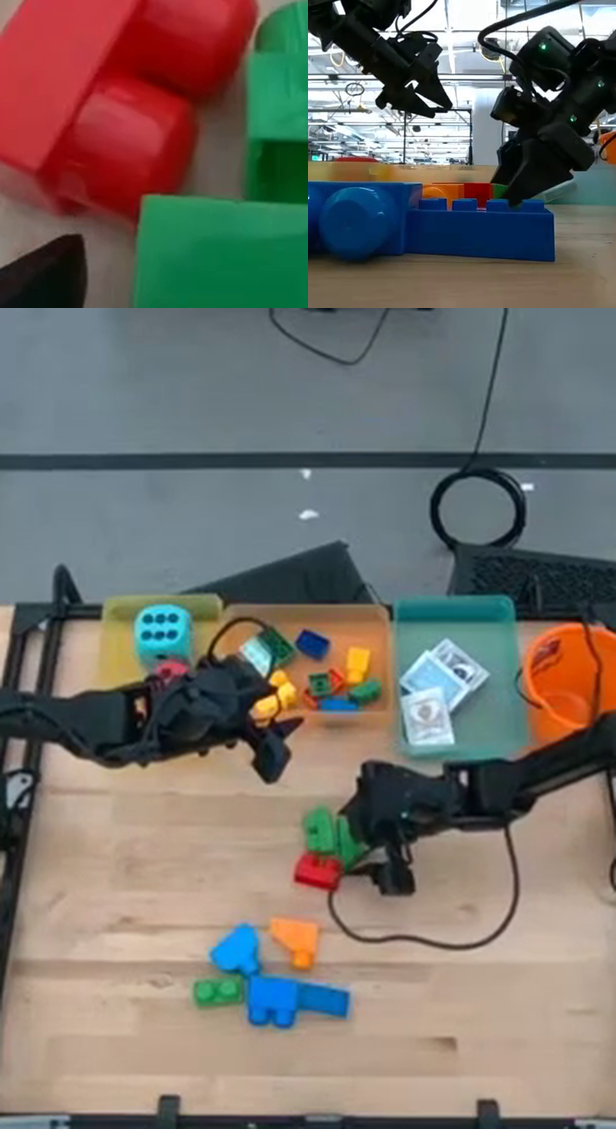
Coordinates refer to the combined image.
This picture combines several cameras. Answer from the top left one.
From this vantage point, how far off is the red brick @ (x=94, y=44)?
A: 0.21 m
B: 0.10 m
C: 0.88 m
D: 0.43 m
B: 0.10 m

Not the pixel distance, the real one: how far is the point at (x=106, y=124) from the point at (x=243, y=271)?
A: 0.02 m
B: 0.04 m
B: 0.04 m

Along the viewing direction, how far away is the point at (x=106, y=124)?
A: 0.01 m
B: 0.05 m
C: 0.10 m
D: 0.02 m
C: 0.10 m

please estimate depth for the point at (x=257, y=150)
A: 0.07 m
B: 0.10 m
C: 0.14 m
B: 0.10 m

